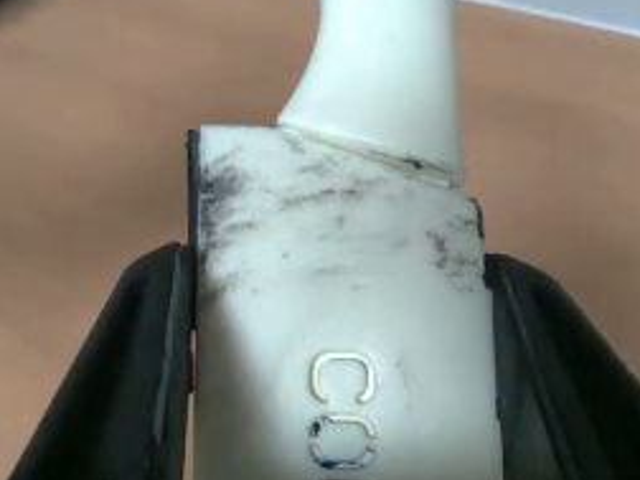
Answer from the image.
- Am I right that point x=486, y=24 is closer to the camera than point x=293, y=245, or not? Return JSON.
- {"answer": false}
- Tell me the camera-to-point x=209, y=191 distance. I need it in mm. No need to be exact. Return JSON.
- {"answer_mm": 128}
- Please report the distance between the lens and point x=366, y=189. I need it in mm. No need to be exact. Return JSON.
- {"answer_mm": 128}
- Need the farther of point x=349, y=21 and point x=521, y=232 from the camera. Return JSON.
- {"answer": "point x=521, y=232"}
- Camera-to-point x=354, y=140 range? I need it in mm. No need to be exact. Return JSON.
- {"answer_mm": 131}
